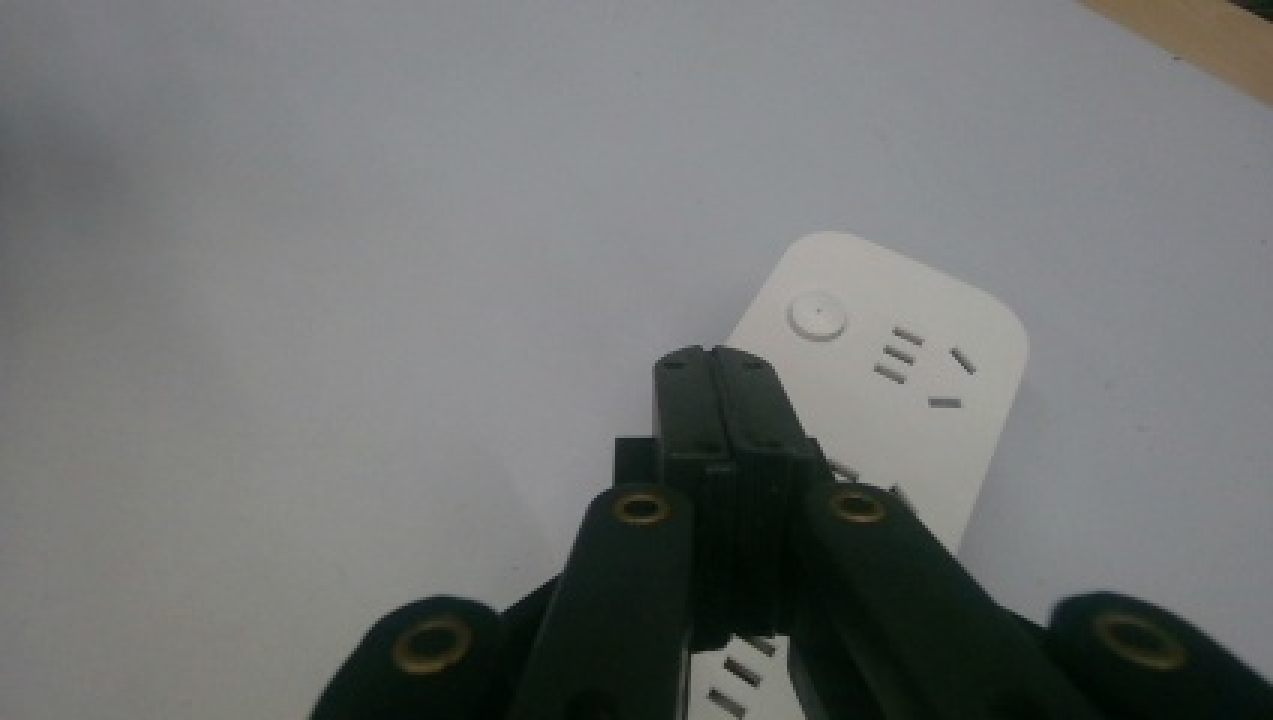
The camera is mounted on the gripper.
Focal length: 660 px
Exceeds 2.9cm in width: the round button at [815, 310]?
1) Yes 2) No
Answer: 2
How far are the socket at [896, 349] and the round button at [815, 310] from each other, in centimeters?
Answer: 2.2cm
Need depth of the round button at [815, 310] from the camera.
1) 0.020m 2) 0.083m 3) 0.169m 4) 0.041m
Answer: 3
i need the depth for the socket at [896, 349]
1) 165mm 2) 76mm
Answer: 1
